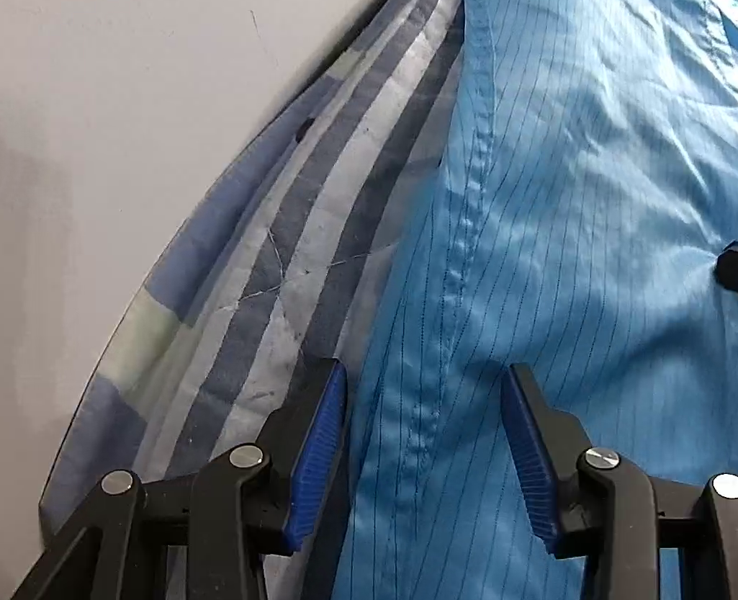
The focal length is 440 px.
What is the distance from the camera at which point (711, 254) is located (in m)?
0.15

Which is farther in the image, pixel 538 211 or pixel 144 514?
pixel 538 211

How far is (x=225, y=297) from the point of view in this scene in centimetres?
11.8

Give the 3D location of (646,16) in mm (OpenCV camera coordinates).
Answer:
(200, -207, 224)

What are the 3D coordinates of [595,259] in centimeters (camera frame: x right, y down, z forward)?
(7.8, -1.3, 13.7)

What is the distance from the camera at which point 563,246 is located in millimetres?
138

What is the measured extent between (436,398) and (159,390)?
0.249ft

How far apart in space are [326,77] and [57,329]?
0.14 meters

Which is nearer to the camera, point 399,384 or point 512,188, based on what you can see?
point 399,384

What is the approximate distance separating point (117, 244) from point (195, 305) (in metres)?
0.03

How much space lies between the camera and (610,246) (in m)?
0.14

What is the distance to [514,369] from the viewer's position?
11.1cm

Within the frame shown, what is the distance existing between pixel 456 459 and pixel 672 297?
0.10 meters

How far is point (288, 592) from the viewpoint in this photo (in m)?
0.09

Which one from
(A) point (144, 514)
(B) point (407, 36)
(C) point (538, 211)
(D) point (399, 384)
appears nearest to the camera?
(A) point (144, 514)

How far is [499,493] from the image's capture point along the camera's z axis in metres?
0.11

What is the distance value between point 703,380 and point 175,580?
18.6cm

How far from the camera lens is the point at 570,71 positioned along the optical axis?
0.589 ft

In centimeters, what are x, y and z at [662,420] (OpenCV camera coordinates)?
(9.9, 4.4, 12.3)

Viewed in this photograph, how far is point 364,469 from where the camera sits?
0.11m

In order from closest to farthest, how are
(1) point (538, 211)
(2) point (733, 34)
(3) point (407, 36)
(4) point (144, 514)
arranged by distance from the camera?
(4) point (144, 514) < (1) point (538, 211) < (3) point (407, 36) < (2) point (733, 34)

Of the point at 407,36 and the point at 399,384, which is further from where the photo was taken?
the point at 407,36

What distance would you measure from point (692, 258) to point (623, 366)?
0.07 m
